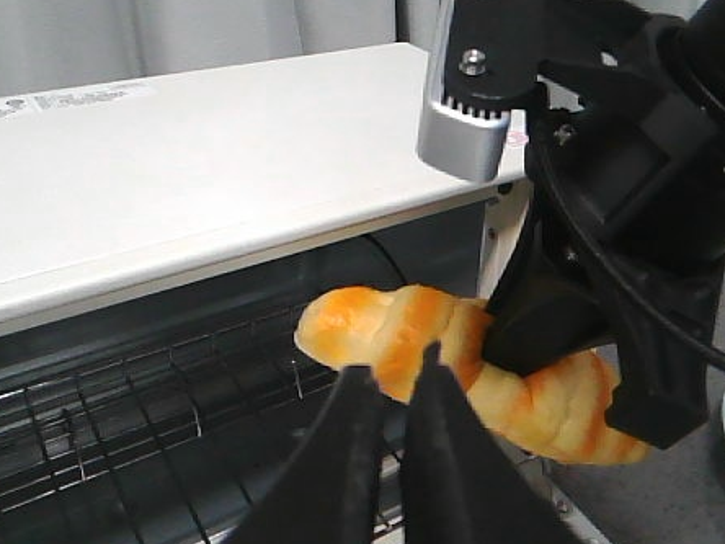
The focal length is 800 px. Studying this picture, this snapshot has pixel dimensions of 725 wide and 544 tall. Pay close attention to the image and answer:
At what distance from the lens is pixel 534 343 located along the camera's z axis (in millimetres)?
285

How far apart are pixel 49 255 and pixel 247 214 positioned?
71 millimetres

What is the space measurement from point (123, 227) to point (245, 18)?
0.352m

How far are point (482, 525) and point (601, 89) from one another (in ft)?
0.526

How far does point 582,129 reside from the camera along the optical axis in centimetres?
22.9

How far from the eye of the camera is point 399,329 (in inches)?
11.86

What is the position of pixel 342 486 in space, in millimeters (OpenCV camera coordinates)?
(-2, 21, 82)

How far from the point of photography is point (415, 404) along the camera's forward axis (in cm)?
10.0

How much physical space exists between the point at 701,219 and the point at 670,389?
0.159ft

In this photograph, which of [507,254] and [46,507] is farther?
[46,507]

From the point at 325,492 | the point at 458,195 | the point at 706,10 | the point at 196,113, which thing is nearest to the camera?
the point at 325,492

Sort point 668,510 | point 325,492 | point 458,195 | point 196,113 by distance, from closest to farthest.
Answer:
point 325,492, point 458,195, point 196,113, point 668,510

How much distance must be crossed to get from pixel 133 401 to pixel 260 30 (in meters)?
0.297

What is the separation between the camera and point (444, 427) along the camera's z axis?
0.309 ft

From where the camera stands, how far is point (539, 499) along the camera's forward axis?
0.082 metres

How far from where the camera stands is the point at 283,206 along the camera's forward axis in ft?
1.056

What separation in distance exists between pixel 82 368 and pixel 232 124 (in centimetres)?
17.7

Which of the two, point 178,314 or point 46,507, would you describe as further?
point 178,314

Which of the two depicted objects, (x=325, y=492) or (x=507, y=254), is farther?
(x=507, y=254)

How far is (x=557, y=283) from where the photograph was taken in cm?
25.2

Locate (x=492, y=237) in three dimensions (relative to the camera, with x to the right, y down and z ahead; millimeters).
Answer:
(62, -16, 379)

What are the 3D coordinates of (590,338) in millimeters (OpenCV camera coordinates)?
(78, 23, 276)

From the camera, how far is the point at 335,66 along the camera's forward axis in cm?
47.9
